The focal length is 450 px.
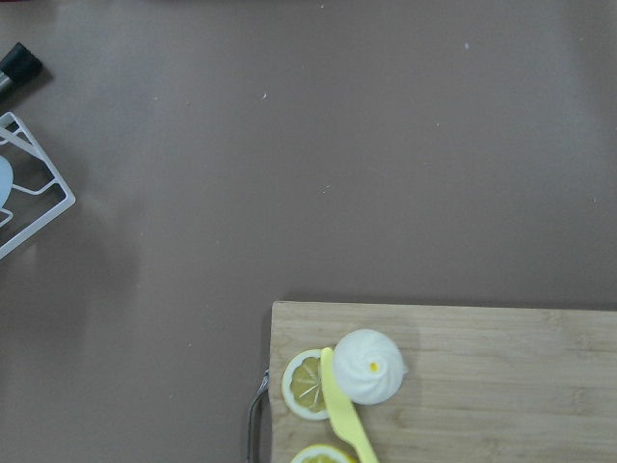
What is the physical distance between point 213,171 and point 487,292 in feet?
0.955

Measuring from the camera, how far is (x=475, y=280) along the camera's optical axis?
41.3 centimetres

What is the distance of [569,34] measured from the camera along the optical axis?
46.0cm

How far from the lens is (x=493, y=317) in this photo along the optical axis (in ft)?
1.278

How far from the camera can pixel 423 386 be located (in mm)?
381

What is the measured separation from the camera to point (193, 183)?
0.460 m

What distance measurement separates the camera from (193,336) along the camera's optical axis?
16.63 inches

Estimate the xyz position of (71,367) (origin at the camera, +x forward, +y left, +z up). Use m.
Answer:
(0.425, 0.225, -0.126)

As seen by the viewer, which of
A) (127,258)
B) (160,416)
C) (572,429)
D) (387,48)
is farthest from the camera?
(387,48)

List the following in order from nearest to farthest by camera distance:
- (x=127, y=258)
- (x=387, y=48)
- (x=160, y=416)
(x=160, y=416) → (x=127, y=258) → (x=387, y=48)

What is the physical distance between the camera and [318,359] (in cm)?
38.8

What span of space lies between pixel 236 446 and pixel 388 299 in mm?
187

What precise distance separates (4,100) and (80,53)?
0.330 feet

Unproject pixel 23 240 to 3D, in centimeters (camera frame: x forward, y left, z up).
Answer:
(46.0, 29.3, -0.7)

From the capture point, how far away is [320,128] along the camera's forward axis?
46.1 cm

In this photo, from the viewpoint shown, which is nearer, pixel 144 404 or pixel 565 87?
pixel 144 404

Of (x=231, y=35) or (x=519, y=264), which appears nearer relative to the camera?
(x=519, y=264)

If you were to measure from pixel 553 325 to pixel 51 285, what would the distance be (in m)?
0.471

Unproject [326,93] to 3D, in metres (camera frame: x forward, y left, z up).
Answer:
(0.470, -0.018, 0.148)

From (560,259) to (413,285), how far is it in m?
0.136

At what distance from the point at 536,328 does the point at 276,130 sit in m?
0.307

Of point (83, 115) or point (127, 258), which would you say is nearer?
point (127, 258)

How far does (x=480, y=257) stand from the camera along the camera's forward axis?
41.8 cm
